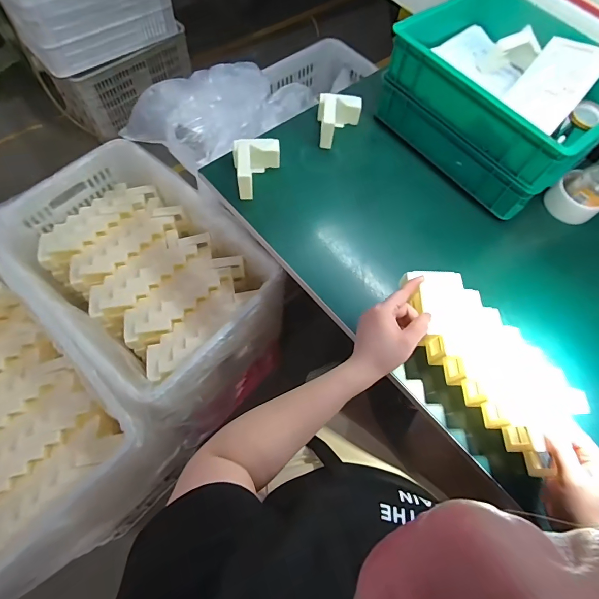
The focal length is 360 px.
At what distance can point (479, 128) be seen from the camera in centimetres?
54.1

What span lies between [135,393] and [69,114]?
1490mm

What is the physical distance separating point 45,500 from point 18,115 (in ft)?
6.07

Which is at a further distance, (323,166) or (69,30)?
(69,30)

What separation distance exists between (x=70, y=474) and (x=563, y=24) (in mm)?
1103

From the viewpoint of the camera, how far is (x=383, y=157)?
27.01 inches

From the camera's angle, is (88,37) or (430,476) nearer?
(430,476)

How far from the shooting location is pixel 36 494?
600 millimetres

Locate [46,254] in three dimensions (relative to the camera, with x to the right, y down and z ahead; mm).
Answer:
(-553, -98, 779)

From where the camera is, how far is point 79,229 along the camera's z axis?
79.9 centimetres

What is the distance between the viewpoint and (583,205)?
576 millimetres

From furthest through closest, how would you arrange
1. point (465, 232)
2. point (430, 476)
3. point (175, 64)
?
point (175, 64) → point (465, 232) → point (430, 476)

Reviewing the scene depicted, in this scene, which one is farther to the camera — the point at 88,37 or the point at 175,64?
the point at 175,64

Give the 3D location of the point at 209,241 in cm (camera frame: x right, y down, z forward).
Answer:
(-20.7, -13.3, 81.7)

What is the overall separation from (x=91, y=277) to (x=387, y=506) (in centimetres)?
73.6

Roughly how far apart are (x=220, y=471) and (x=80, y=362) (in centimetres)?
38.4

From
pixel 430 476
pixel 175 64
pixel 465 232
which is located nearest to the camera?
pixel 430 476

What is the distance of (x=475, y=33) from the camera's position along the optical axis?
2.116 feet

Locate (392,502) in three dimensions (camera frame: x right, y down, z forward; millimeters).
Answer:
(86, 190, 332)

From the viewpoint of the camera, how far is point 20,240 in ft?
2.48

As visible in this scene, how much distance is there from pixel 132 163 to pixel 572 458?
983 millimetres

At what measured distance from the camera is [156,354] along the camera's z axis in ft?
2.32

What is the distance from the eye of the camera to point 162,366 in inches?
27.13
